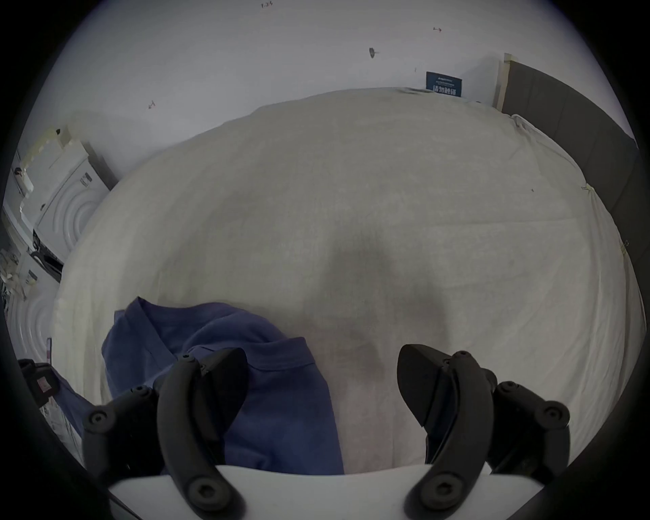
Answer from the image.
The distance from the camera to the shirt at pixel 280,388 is 8 cm.
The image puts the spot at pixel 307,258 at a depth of 16 cm.
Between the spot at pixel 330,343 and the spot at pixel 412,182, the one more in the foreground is the spot at pixel 330,343.
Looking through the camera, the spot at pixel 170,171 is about 36 cm away.
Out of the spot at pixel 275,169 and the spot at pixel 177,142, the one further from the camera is the spot at pixel 177,142.
